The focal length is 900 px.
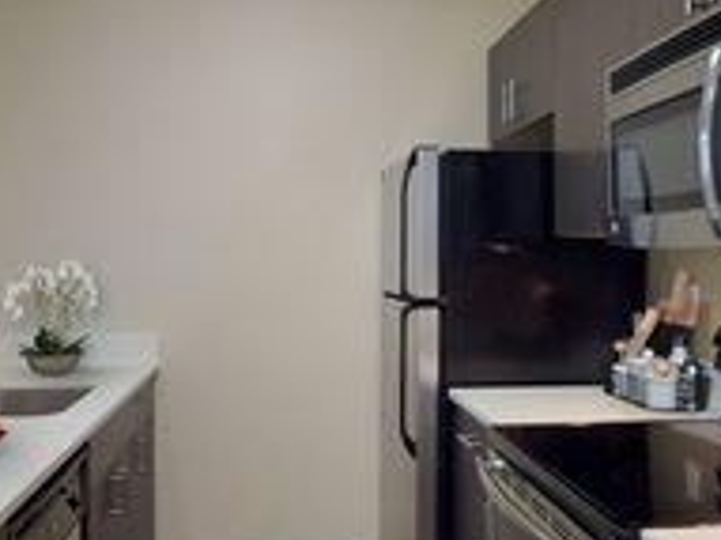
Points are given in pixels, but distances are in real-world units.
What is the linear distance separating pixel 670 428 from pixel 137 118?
2.33 metres

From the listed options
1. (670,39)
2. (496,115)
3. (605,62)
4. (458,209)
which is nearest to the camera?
(670,39)

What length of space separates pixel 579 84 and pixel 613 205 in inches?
18.4

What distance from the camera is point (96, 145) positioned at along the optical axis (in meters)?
3.51

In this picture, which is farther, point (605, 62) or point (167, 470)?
point (167, 470)

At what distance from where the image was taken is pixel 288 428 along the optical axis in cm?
356

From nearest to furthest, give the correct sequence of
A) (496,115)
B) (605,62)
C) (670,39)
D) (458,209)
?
(670,39) < (605,62) < (458,209) < (496,115)

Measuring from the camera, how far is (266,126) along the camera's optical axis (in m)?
3.56

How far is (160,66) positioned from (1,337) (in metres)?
1.23

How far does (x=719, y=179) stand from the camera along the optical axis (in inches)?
59.5

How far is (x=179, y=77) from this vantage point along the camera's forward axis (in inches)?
139

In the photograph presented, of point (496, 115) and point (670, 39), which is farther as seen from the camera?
point (496, 115)

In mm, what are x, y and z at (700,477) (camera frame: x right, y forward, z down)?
(626, 1692, 384)

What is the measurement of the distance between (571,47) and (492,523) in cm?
130

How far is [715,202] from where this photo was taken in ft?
4.96

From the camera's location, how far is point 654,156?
6.19 feet

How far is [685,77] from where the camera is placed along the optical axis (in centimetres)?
170

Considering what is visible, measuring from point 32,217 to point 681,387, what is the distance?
96.2 inches

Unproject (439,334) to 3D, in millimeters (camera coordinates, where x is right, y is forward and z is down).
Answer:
(231, 2695, 190)

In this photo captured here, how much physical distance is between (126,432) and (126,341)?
2.67ft

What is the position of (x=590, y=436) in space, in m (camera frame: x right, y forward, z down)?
(0.51, 2.04, 0.37)

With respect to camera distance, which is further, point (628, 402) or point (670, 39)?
point (628, 402)

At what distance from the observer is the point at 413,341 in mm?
2944
